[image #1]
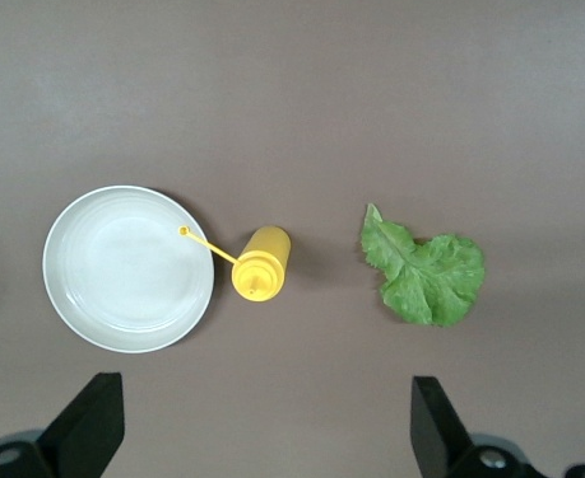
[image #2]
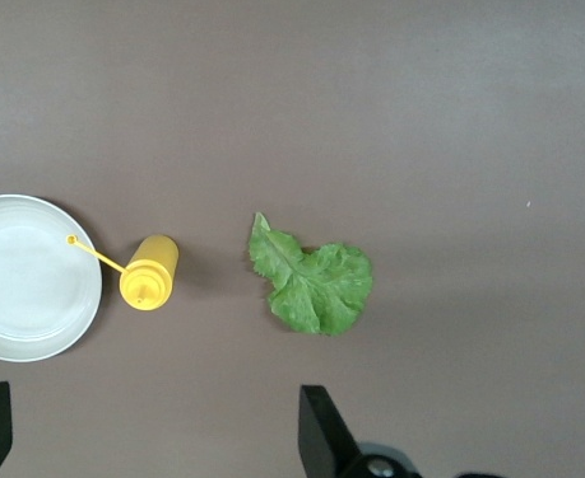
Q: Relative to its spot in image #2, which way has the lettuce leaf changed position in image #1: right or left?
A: right
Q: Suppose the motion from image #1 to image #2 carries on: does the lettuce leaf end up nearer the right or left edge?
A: left
